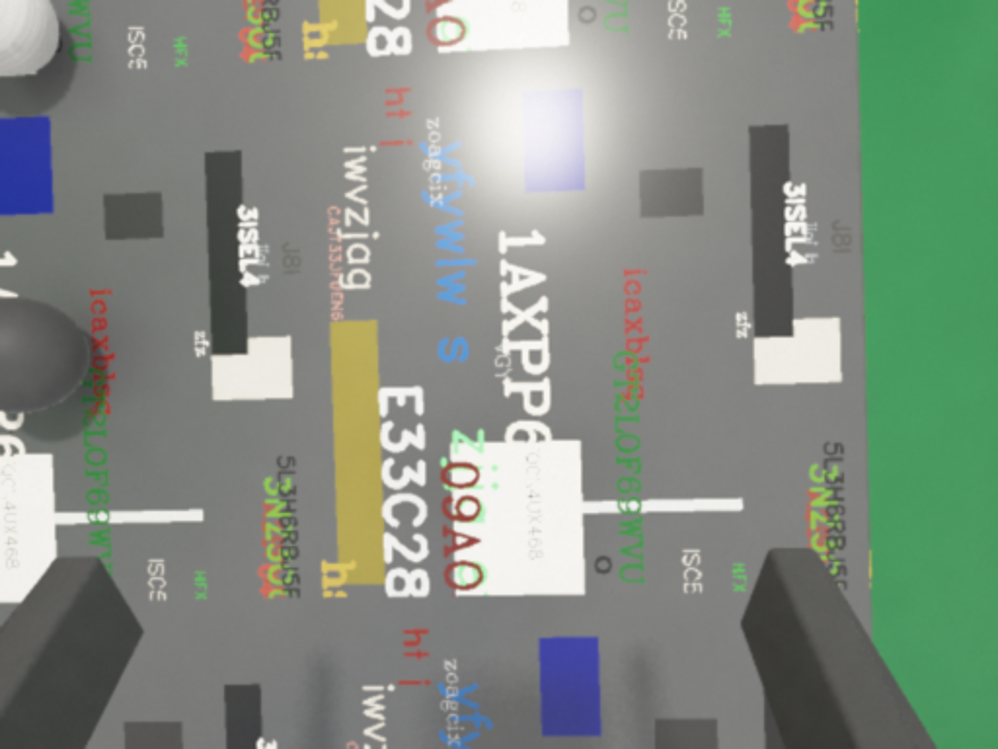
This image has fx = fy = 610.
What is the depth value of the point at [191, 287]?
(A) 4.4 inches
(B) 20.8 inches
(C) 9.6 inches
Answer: (C)
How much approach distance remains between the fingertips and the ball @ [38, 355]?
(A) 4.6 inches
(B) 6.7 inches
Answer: (A)
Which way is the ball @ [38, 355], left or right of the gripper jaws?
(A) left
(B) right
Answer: (A)
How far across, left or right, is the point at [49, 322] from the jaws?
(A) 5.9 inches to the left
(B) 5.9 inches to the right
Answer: (A)
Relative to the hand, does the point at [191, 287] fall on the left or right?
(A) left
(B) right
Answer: (A)
